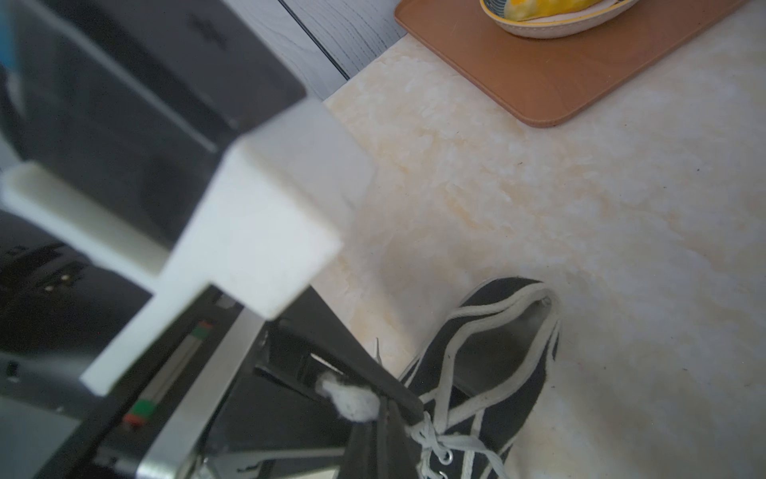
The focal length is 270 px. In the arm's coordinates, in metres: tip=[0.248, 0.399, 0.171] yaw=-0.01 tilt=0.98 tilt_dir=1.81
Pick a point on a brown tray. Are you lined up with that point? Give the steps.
Brown tray: at (546, 78)
Going straight down, the gripper lands at: (441, 404)
Gap right in the picture ≈ 0.149 m
Gap up in the picture ≈ 0.302 m
Picture right, in the arm's axes = (cos(yaw), sin(yaw)) = (cos(-0.01), sin(-0.01)) = (1.000, -0.010)
Picture up, in the arm's axes = (-sin(yaw), cos(yaw)) = (0.010, 1.000)
Move = gap right × picture right + gap up × picture up = 0.149 × (1.000, -0.010) + 0.302 × (0.010, 1.000) = (0.152, 0.301) m
Goal = tip + move = (0.248, 0.399) + (0.152, 0.301) = (0.400, 0.700) m
Length of the move = √(0.152² + 0.301²) = 0.337 m
Lined up (within 0.02 m)? 0.337 ≥ 0.02, so no
